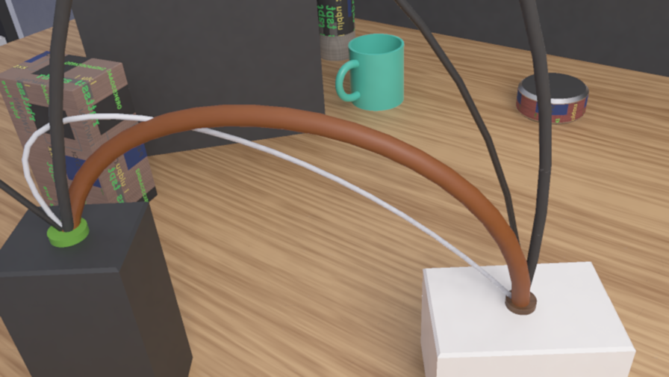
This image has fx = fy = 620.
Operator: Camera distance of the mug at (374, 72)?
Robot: 79.4 cm
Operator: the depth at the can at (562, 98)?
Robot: 74.7 cm
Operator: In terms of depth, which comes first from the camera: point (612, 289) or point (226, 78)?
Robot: point (612, 289)
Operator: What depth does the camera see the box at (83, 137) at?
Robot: 58.3 cm
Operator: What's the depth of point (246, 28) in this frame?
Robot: 69.8 cm
